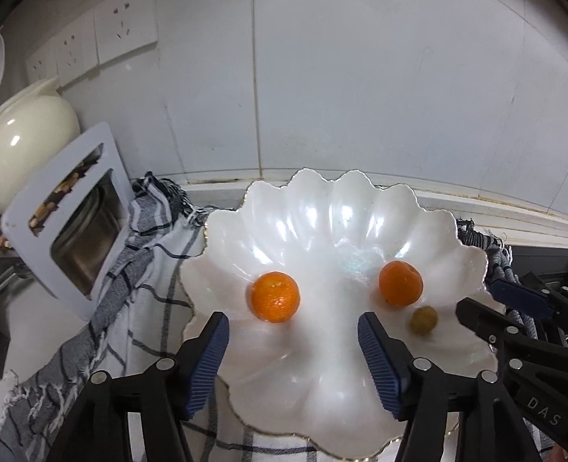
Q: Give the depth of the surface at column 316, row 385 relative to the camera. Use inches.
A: 6.7 in
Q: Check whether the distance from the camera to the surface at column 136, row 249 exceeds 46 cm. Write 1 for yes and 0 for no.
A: 0
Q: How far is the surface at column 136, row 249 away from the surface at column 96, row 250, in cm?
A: 5.9 cm
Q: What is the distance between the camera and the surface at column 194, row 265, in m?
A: 0.191 m
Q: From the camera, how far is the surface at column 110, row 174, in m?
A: 0.252 m
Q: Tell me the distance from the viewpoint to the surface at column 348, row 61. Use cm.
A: 20.8 cm
